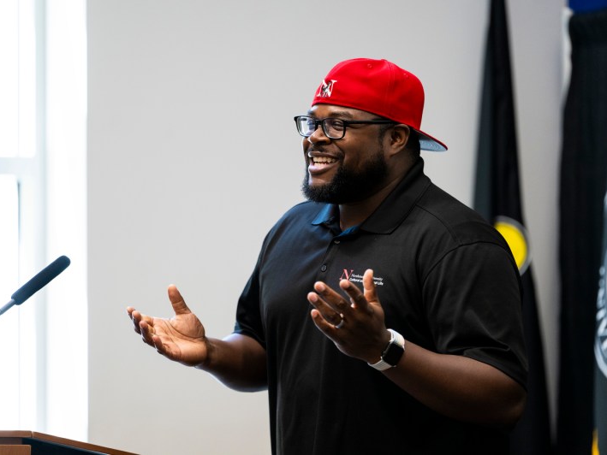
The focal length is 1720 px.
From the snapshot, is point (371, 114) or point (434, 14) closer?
point (371, 114)

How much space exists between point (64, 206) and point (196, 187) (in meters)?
0.53

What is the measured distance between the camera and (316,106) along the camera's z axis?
4055mm

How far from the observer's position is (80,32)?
584 cm

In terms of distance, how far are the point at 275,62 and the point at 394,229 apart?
7.88 feet

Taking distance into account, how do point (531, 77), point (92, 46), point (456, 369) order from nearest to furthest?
point (456, 369) < point (92, 46) < point (531, 77)

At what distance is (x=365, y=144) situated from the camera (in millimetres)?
3949

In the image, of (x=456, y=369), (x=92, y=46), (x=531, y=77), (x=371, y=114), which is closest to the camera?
(x=456, y=369)

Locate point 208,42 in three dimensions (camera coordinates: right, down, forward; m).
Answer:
(-0.33, -0.64, 5.97)

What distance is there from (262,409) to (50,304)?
0.94 metres

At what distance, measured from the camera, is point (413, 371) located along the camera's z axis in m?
3.24

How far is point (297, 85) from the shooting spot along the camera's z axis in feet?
20.2

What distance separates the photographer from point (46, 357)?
643 centimetres

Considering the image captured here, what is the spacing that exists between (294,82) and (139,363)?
1.17 metres

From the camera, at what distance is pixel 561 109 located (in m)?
6.89

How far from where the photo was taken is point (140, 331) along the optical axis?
12.3 feet

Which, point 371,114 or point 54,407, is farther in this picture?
point 54,407

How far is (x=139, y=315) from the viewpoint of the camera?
369 centimetres

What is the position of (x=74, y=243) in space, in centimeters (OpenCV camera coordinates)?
(-79, 5, 592)

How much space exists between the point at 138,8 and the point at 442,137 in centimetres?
140

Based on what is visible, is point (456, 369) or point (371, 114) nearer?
point (456, 369)

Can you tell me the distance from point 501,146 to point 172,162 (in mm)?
1385

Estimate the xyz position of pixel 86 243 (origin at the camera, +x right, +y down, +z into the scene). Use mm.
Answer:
(-716, 52, 5691)
